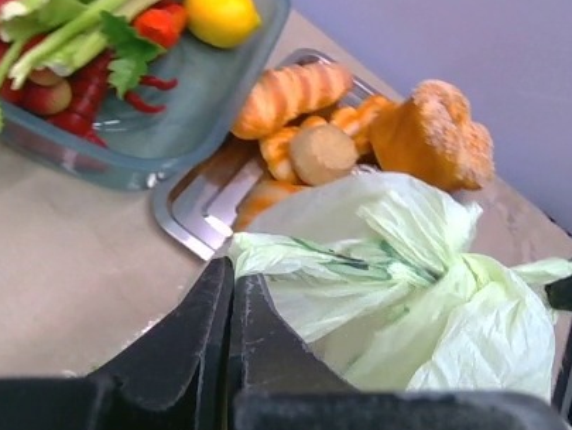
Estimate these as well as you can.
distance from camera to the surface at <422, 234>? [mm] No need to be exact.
196
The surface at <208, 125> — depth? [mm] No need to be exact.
488
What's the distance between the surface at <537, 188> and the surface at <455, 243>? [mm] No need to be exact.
609
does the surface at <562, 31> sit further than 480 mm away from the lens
Yep
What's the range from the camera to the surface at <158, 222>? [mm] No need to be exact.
460
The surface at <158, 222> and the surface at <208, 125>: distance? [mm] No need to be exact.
98
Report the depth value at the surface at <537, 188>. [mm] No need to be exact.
744
